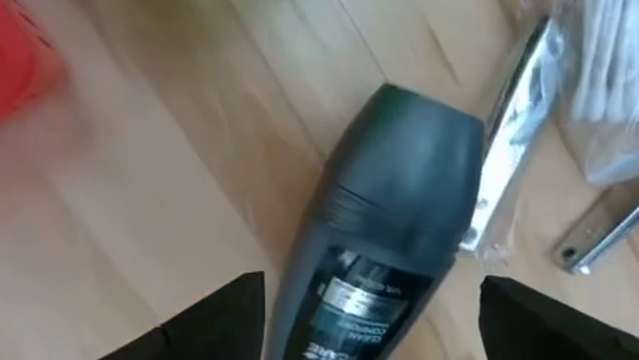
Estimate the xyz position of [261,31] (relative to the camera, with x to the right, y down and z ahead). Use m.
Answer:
(-0.018, -0.046, 0.148)

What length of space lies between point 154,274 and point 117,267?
0.012 metres

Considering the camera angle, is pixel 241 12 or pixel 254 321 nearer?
pixel 254 321

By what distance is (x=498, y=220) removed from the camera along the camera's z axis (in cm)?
16.5

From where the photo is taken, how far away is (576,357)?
6.8cm

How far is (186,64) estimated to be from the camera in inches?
5.76

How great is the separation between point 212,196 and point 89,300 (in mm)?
54

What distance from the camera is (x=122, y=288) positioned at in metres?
0.153

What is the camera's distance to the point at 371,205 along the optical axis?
0.402ft

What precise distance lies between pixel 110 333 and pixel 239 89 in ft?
0.307

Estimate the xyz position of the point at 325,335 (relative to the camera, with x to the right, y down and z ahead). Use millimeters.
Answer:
(2, 44, 128)

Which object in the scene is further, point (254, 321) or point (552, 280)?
point (552, 280)

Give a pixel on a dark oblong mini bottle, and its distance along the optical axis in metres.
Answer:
[370,287], 0.124 metres

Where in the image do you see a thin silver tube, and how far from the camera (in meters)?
(508, 123), 0.151 meters

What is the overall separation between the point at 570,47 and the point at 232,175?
11.5 centimetres

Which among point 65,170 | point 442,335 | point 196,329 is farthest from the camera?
point 442,335

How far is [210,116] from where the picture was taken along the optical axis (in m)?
0.149

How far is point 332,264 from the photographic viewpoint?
12.5cm

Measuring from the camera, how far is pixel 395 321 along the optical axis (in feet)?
0.424
